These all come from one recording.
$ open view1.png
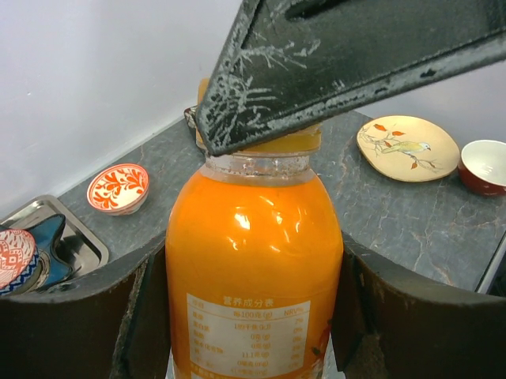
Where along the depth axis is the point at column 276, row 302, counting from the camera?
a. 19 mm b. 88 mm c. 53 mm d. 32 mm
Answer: b.
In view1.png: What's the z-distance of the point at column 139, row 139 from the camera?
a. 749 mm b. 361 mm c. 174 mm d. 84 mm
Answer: a.
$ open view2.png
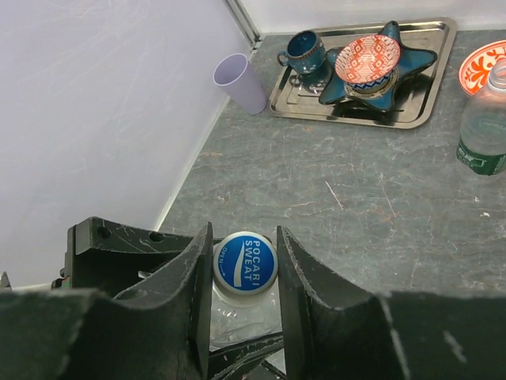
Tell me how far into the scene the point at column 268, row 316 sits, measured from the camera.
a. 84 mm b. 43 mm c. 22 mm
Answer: b.
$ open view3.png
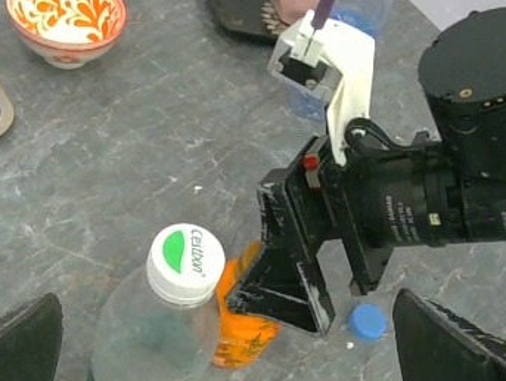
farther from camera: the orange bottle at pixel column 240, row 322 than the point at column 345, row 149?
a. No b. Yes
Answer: b.
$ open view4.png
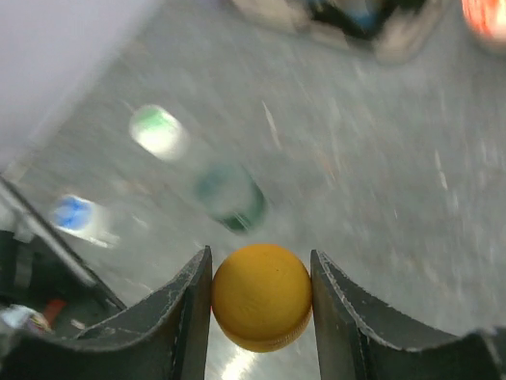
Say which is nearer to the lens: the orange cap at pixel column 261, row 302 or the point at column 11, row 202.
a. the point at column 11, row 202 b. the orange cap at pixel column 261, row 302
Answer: b.
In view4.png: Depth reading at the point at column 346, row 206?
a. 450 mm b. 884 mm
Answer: a.
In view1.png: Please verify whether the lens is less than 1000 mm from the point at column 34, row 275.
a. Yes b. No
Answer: a.
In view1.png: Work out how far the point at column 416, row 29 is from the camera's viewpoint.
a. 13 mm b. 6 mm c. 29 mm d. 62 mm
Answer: d.
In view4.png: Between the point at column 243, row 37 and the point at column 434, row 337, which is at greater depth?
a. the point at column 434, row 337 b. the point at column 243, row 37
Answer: b.
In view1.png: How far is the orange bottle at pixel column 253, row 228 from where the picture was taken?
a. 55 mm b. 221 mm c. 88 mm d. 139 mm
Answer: c.
